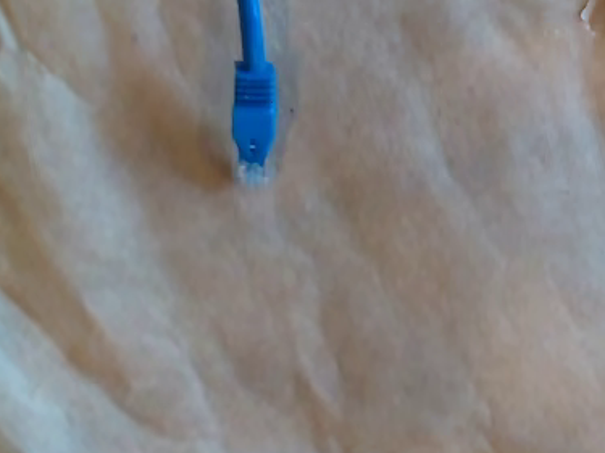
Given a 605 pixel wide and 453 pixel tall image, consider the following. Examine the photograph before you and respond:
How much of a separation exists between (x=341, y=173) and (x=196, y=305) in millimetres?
62

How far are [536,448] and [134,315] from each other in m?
0.14

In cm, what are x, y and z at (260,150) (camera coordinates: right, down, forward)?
(-1.2, -2.2, 28.2)

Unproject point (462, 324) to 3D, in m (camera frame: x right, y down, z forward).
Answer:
(0.052, 0.032, 0.317)

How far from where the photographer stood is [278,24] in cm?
29.1

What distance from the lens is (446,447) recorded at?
1.082ft

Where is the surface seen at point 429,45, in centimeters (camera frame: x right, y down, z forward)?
(3.8, -5.4, 29.2)

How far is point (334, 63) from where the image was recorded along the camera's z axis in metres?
0.29

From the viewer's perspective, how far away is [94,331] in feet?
1.02

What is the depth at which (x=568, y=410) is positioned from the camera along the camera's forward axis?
32.7 centimetres

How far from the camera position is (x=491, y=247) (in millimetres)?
310

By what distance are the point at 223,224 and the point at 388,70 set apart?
0.07 meters

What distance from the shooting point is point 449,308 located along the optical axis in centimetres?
31.6

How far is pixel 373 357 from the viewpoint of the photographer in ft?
1.05

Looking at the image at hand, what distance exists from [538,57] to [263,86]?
0.09m

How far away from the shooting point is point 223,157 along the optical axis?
30.0 centimetres

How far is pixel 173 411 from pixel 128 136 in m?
0.09

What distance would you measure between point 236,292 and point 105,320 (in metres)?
0.04
